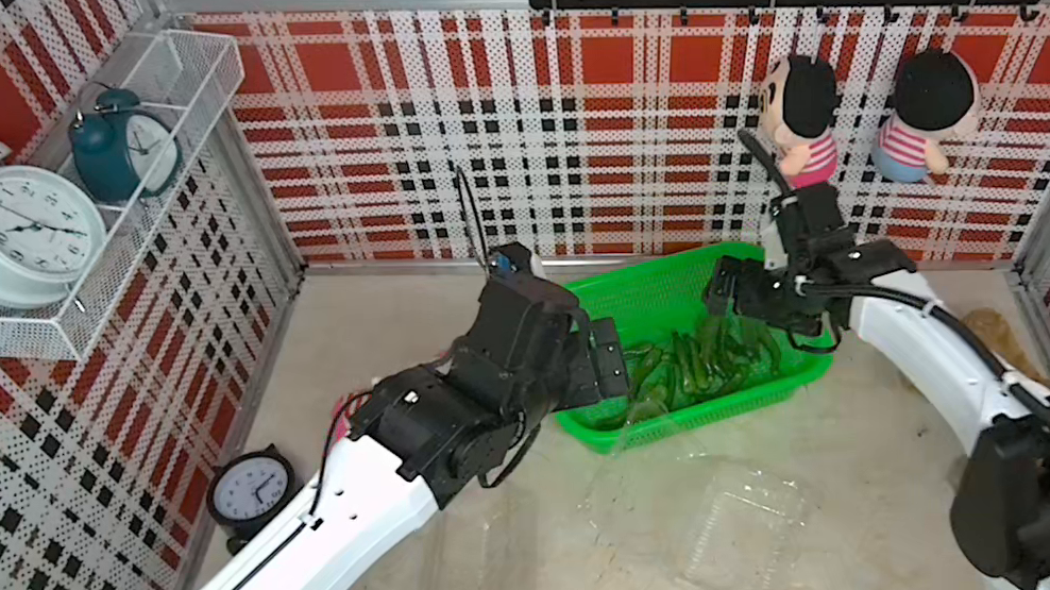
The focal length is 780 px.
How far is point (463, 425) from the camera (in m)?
0.489
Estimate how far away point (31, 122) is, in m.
0.750
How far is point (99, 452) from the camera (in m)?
0.836
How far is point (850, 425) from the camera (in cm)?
103.4
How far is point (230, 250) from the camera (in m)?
1.116
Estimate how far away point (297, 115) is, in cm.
106.8
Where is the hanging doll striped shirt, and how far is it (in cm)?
(935, 95), 94.0 cm
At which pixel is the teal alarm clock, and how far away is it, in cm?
(122, 150), 72.4 cm
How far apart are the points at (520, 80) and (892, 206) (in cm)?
60.2
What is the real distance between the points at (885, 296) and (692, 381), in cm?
43.7
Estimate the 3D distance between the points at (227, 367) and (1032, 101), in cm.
117.9
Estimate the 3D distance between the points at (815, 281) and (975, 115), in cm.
39.9
